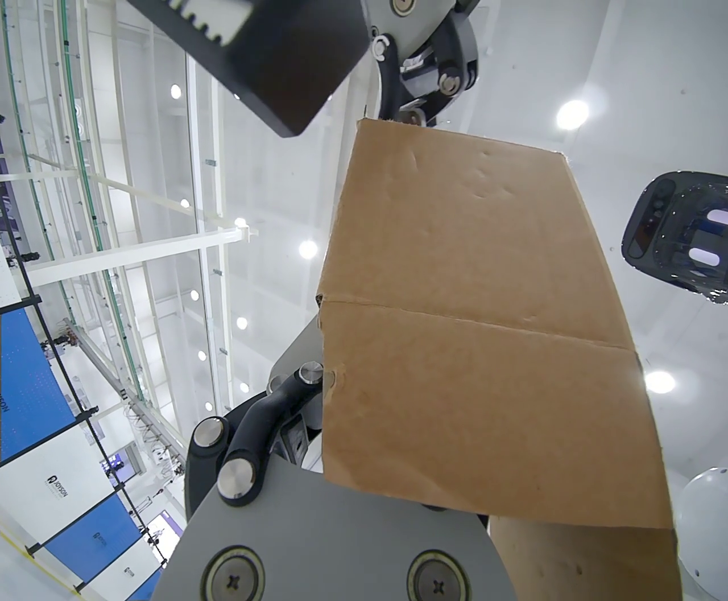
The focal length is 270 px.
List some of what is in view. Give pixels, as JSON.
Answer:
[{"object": "cardboard", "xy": [472, 341]}]

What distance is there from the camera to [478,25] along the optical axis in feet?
6.32

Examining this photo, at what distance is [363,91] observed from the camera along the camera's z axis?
265.0 cm
